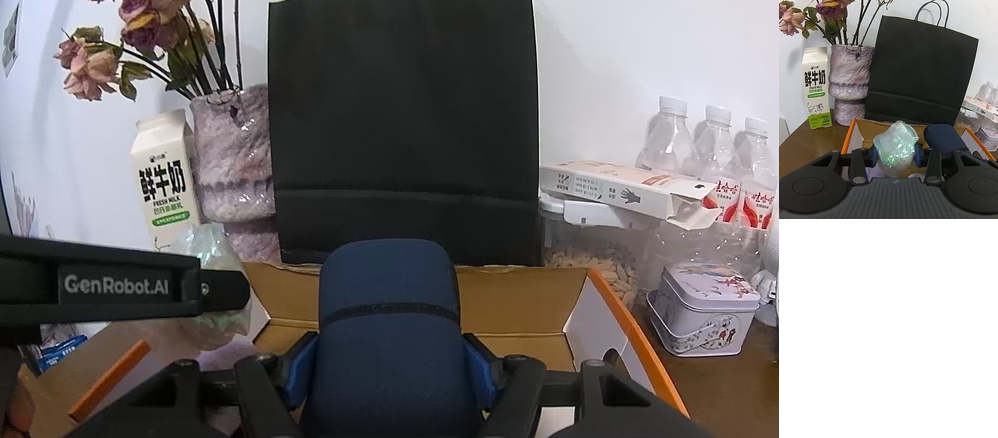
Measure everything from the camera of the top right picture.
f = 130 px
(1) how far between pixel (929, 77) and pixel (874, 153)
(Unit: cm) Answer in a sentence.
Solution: That's roughly 24.1 cm.
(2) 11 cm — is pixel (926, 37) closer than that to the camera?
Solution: no
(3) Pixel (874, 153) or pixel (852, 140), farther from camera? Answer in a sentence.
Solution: That's pixel (852, 140).
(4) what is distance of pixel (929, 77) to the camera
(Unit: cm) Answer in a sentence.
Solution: It's roughly 28.9 cm from the lens.
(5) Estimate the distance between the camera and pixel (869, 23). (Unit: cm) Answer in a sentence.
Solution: I'd estimate 33.9 cm.
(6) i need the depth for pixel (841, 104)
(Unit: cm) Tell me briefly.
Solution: Depth: 35.0 cm.
